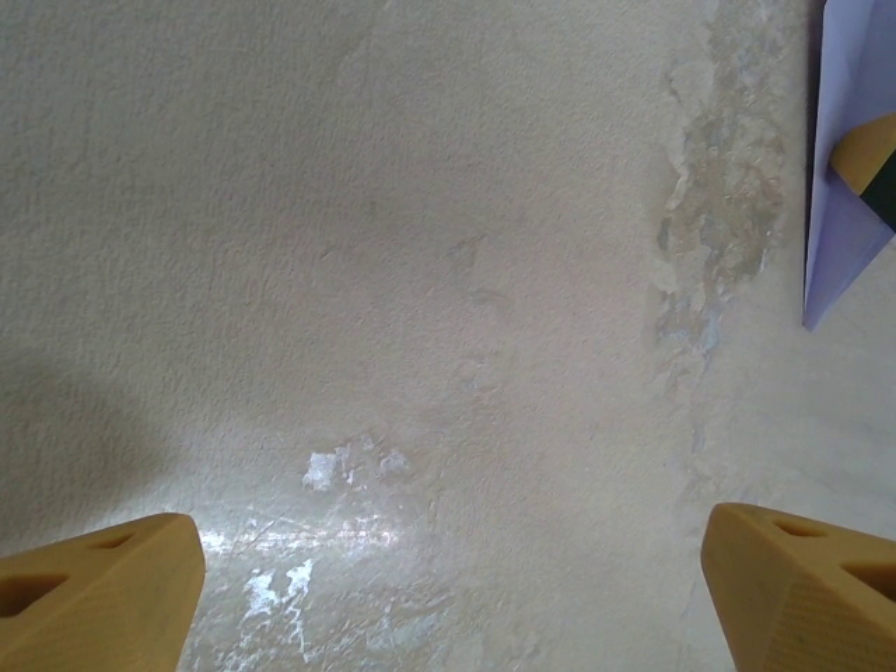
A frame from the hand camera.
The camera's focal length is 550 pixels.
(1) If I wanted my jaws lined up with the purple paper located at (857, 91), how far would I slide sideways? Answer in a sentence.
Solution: The horizontal offset in the image from the tool tip to the purple paper located at (857, 91) is 6.7 inches right.
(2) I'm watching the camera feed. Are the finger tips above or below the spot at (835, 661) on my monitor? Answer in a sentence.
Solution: In the camera image, the finger tips are above the spot at (835, 661).
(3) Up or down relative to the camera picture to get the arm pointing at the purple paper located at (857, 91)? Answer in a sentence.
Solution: Seen from the hand camera, aiming at the purple paper located at (857, 91) calls for a shift up.
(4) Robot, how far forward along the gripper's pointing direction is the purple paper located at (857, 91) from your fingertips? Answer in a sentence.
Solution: The approach depth from the fingertips to the purple paper located at (857, 91) is about 7.0 inches.
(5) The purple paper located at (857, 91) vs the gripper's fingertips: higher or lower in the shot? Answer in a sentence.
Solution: In the shot, the purple paper located at (857, 91) appears higher than the gripper's fingertips.
